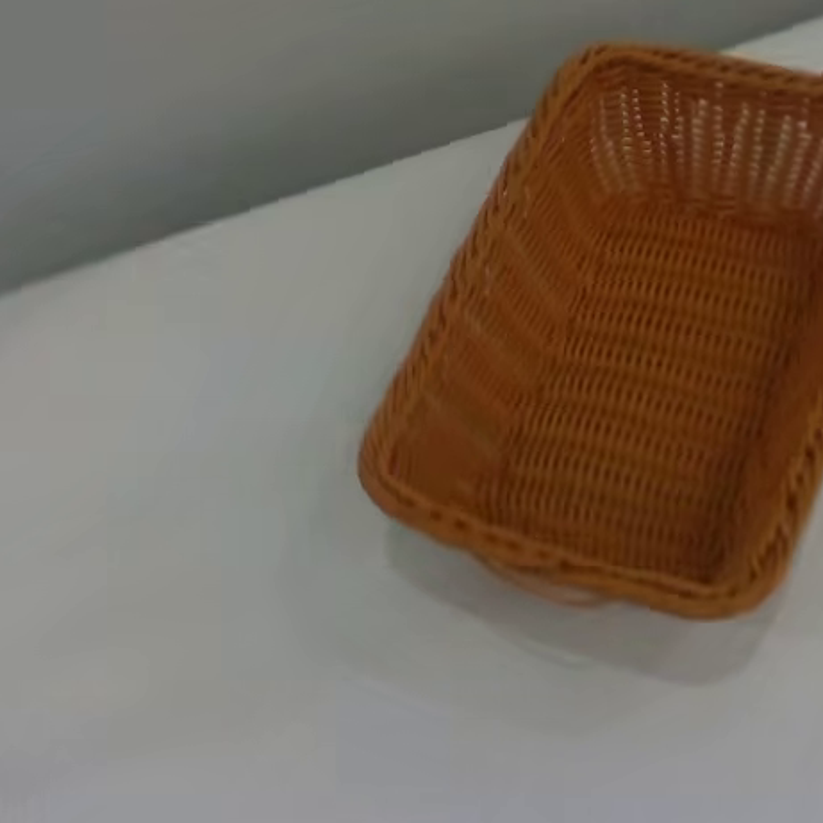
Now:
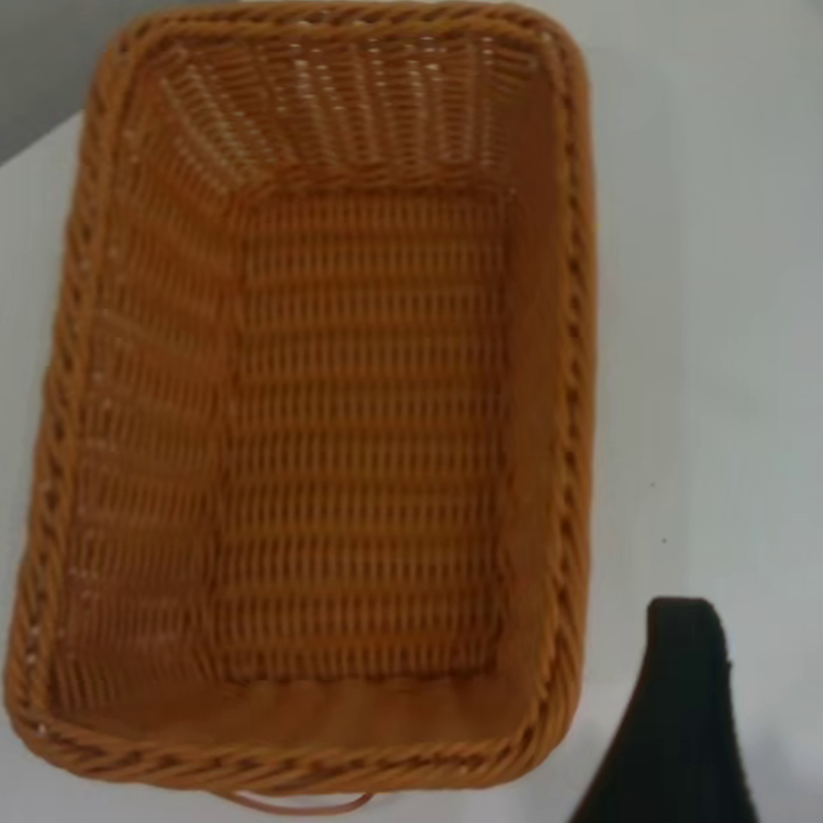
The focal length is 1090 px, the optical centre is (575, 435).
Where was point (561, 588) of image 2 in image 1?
[792, 495]
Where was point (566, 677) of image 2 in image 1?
[777, 560]
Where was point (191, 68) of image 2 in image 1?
[623, 88]
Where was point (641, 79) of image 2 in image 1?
out of view
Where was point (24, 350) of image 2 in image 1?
[424, 267]
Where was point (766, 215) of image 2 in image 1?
out of view
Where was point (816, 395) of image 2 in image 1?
out of view
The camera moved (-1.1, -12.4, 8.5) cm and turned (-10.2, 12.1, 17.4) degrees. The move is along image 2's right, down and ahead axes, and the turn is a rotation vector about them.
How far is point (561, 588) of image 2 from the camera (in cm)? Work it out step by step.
Same point in image 1: (792, 495)
Lens distortion: small
Corrected for the turn = (792, 495) rotated by (10.2, -12.1, -17.4) degrees = (541, 271)
Parallax in y = 271 - 588 = -317 px
Pixels from centre = 271 - 435 = -164 px
Depth = (focal length × move down - pixels from centre × move ahead) / parallax = (1090 × (-12.4) - (-164) × 8.5) / (-317) = (-13516 - (-1394)) / (-317) = -12122 / (-317) = 38.2 cm
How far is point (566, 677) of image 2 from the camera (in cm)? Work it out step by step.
Same point in image 1: (777, 560)
Lens distortion: small
Corrected for the turn = (777, 560) rotated by (10.2, -12.1, -17.4) degrees = (546, 337)
Parallax in y = 337 - 677 = -340 px
Pixels from centre = 337 - 435 = -98 px
Depth = (focal length × move down - pixels from centre × move ahead) / parallax = (1090 × (-12.4) - (-98) × 8.5) / (-340) = (-13516 - (-833)) / (-340) = -12683 / (-340) = 37.3 cm
